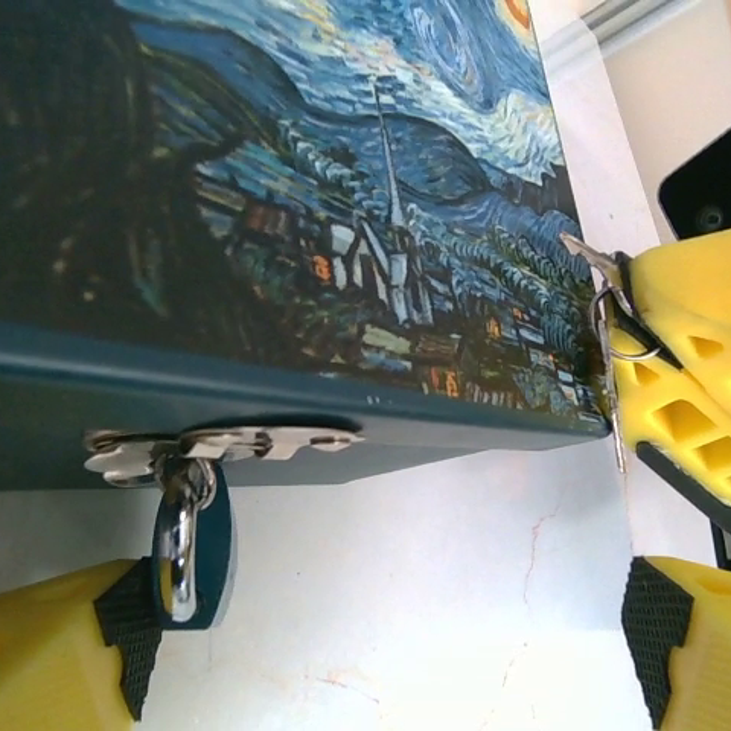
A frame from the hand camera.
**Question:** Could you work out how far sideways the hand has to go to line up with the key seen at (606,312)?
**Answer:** Best guess: 0.042 m to the right.

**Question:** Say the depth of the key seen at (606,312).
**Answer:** Approximately 0.116 m.

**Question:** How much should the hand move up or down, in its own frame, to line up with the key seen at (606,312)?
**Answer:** Shift 0.031 m up to line up.

